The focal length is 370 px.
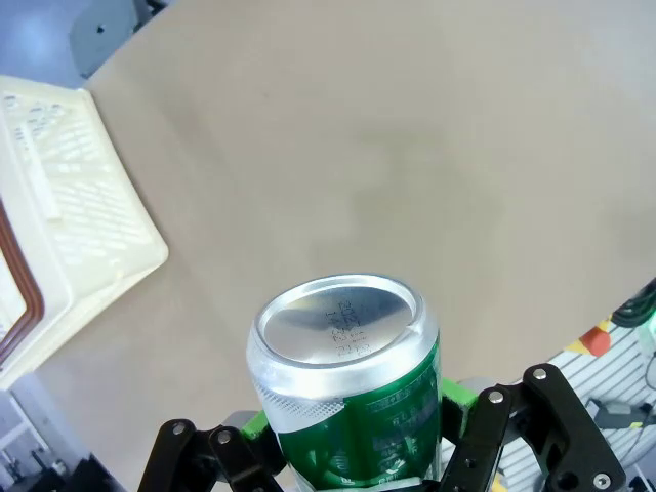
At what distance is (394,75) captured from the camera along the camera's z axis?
32.0 cm

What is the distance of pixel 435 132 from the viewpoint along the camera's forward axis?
0.328m

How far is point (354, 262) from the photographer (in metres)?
0.339

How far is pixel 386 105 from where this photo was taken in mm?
324
